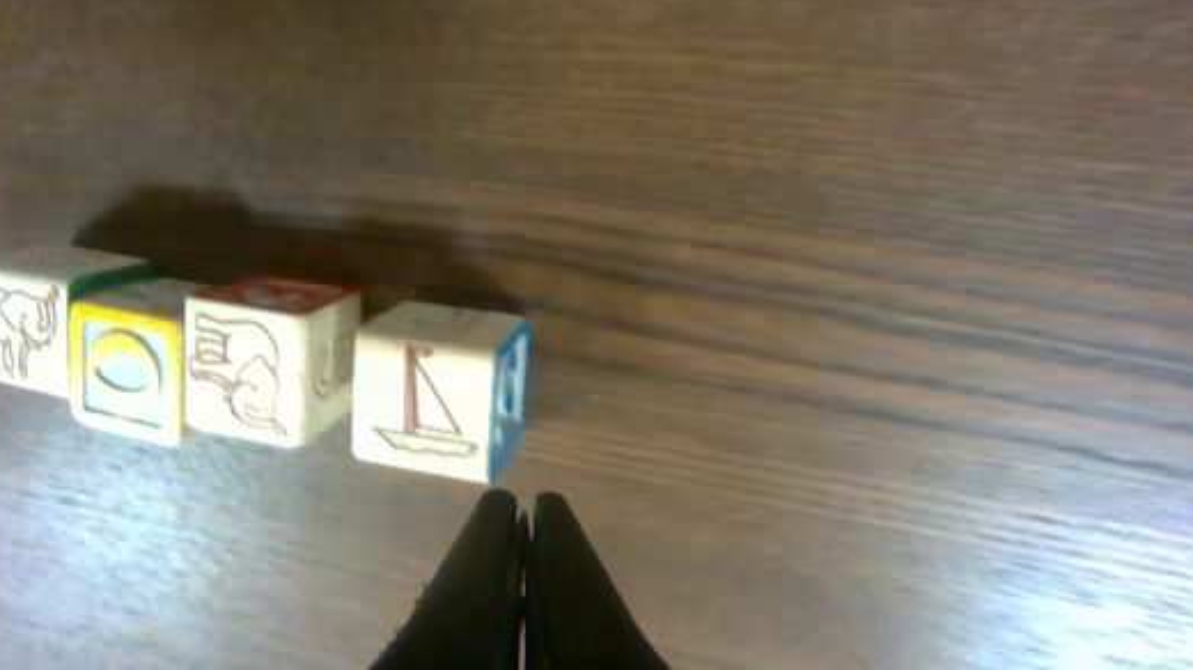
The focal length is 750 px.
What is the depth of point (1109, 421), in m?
0.15
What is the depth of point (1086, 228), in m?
0.15
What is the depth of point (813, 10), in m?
0.15
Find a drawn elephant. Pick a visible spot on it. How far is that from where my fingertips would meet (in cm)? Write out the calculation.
Where the fingertips would meet: pixel (517, 527), depth ≈ 9.5 cm
Drawn elephant: pixel (12, 315), depth ≈ 17.7 cm
Forward = object depth − fingertip depth = 17.7 − 9.5 = 8.2 cm
Right of the fingertips ≈ -12.1 cm
Down from the fingertips ≈ -2.0 cm
Distance = √(forward² + right² + down²) = √(8.2² + (-12.1)² + (-2.0)²) = 14.8 cm
